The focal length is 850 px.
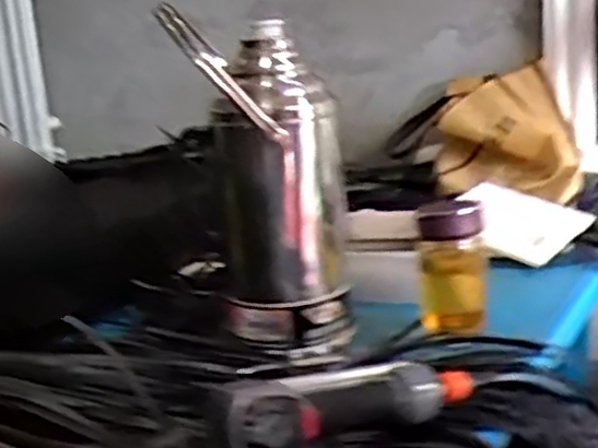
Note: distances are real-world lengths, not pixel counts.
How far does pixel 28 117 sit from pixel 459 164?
1085mm

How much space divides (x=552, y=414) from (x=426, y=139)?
0.758m

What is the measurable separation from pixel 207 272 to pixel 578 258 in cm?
53.7

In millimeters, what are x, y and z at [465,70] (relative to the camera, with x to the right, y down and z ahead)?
(302, -279, 1543)

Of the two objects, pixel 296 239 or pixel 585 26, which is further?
pixel 585 26

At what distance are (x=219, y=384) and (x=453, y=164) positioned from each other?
71.1 centimetres

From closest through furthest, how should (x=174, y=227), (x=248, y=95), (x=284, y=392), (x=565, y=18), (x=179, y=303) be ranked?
(x=284, y=392)
(x=248, y=95)
(x=179, y=303)
(x=174, y=227)
(x=565, y=18)

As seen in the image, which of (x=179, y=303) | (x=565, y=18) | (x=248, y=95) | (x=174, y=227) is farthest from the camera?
(x=565, y=18)

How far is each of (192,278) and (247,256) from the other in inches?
11.60

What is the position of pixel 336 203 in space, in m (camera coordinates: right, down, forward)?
(0.044, -0.024, 1.014)

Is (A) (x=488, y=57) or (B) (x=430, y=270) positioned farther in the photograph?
(A) (x=488, y=57)

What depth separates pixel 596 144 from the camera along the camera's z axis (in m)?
1.436

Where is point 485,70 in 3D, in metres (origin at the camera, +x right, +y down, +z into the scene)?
(0.341, -0.280, 1.546)

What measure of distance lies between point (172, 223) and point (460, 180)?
48.6 centimetres

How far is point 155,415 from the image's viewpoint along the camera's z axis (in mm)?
792

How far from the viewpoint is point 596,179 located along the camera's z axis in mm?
1417

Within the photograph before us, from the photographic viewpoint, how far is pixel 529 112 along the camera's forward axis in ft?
4.425

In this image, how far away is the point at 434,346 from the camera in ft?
3.080

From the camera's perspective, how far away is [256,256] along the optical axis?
99.5 cm

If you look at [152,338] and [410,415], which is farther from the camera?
[152,338]

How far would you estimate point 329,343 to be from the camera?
986 millimetres

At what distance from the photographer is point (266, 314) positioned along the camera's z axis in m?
0.968

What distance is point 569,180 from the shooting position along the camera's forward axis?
131.5 centimetres
